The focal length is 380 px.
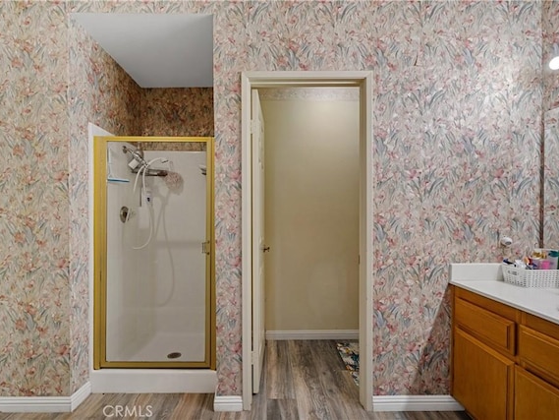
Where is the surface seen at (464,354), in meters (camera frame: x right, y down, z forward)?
(1.06, 0.83, 2.19)

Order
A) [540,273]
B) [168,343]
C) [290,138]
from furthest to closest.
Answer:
[290,138] > [168,343] > [540,273]

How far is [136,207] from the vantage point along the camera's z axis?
9.16 feet

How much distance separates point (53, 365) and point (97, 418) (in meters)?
0.43

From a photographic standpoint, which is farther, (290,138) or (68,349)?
(290,138)

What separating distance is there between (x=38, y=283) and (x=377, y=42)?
2.54m

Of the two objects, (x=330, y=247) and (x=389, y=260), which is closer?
(x=389, y=260)

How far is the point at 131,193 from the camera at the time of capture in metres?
2.77

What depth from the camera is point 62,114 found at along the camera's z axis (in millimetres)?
2260

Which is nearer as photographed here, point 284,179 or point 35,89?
point 35,89

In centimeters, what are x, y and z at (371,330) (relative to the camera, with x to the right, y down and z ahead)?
(56, 74, 232)

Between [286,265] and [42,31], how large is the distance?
2597 mm

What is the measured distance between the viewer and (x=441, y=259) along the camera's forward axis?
92.0 inches

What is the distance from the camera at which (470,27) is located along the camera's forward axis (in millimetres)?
2313

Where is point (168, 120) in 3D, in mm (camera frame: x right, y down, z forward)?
(-1092, -878, 3663)

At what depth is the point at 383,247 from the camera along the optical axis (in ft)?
7.63

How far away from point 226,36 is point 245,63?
19 cm

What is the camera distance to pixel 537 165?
233 cm

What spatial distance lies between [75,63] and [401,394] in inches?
114

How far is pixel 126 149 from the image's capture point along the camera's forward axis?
8.75ft

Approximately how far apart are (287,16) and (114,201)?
5.62ft

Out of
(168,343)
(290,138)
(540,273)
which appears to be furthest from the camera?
(290,138)

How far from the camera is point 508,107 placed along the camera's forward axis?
233 cm
